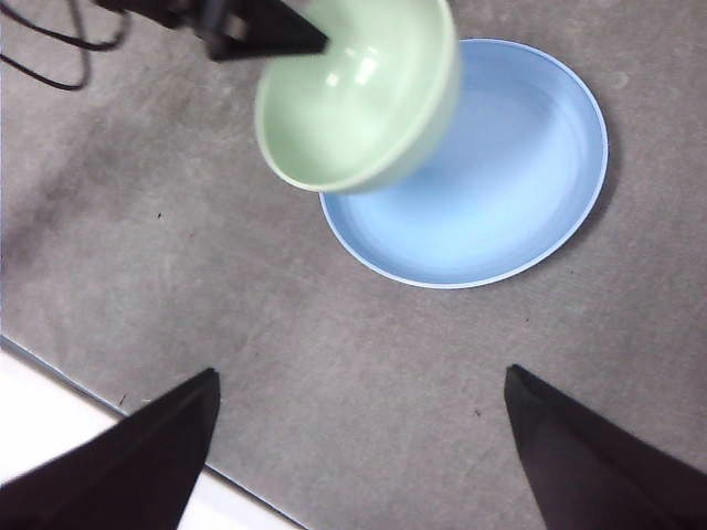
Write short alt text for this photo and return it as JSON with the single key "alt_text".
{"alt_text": "A pale green bowl tilted over a light blue plate on a grey surface"}
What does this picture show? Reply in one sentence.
A black gripper-like device with a cable is at a tilted light green bowl above a blue plate on a grey surface, with two dark gripper fingers at the bottom edge.
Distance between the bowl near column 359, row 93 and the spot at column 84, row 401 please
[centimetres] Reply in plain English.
The spot at column 84, row 401 lies at a distance from the bowl near column 359, row 93 of about 31.9 cm.
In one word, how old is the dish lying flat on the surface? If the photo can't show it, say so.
Unknown
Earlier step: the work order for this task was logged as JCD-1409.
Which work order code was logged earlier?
Work order JCD-1409
